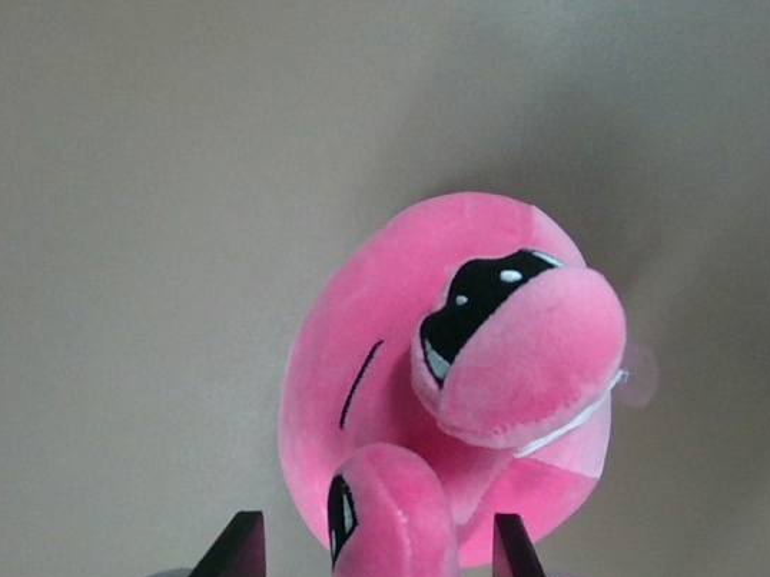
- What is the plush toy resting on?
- A plain grey surface
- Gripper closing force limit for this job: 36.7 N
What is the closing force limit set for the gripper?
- 36.7 N
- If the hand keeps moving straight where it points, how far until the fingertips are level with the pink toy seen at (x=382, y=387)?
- Approx. 0.025 m
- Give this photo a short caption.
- Pink plush toy below a gripper
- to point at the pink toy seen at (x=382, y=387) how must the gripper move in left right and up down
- Right: 0.000 m, up: 0.048 m
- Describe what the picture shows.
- A pink plush toy with black and white embroidered details lies on a plain grey surface, with the dark tips of a gripper at the bottom edge.
